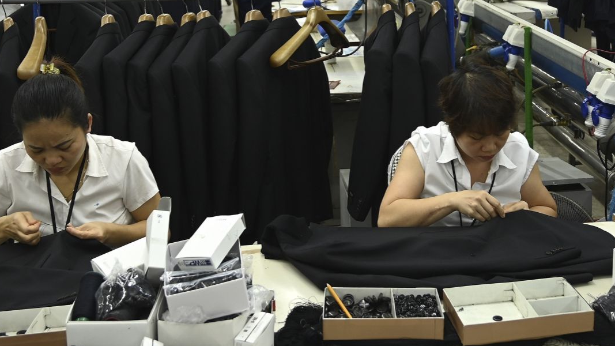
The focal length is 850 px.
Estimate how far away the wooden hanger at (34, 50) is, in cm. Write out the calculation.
Edge pixels: (44, 17), (22, 80)
Real span ≈ 21.4 cm
Span in the image = √((44 − 22)² + (80 − 17)²) = 67 px
Distance from the camera = focal length × real span / span in the image = 850 × 21.4 / 67 = 271.5 cm
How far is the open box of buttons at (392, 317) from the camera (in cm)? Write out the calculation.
Edge pixels: (322, 318), (445, 318)
Real span ≈ 23.7 cm
Span in the image = 445 − 322 = 123 px
Distance from the camera = focal length × real span / span in the image = 850 × 23.7 / 123 = 163.8 cm
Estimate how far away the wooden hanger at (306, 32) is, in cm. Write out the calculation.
Edge pixels: (271, 65), (327, 14)
Real span ≈ 25.9 cm
Span in the image = √((327 − 271)² + (65 − 14)²) = 76 px
Distance from the camera = focal length × real span / span in the image = 850 × 25.9 / 76 = 289.7 cm
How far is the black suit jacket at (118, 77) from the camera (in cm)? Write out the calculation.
Edge pixels: (143, 15), (114, 137)
Real span ≈ 39.3 cm
Span in the image = √((143 − 114)² + (137 − 15)²) = 125 px
Distance from the camera = focal length × real span / span in the image = 850 × 39.3 / 125 = 267.2 cm
